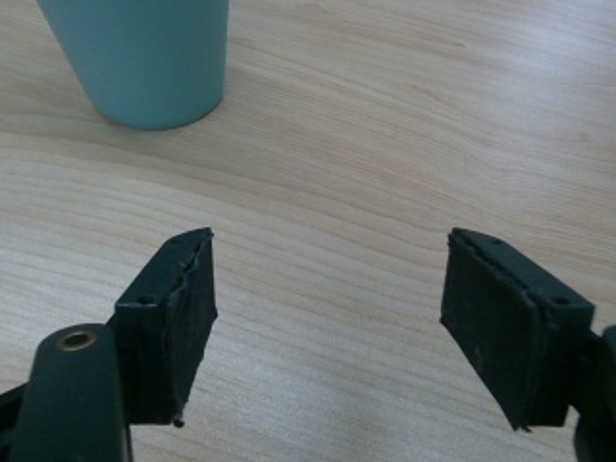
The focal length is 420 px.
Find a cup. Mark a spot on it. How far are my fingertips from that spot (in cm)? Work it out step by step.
Where the fingertips would meet: pixel (326, 255), depth: about 11.2 cm
Cup: pixel (143, 45), depth: about 16.2 cm
Ahead = object depth - fingertip depth = 16.2 - 11.2 = 5.0 cm
Right of the fingertips: about -6.7 cm
Down from the fingertips: about -7.9 cm
Total distance = sqrt(ahead^2 + right^2 + down^2) = sqrt(5.0^2 + (-6.7)^2 + (-7.9)^2) = 11.5 cm
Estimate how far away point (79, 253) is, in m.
0.161
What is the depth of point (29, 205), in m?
0.172
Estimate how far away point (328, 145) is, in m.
0.205
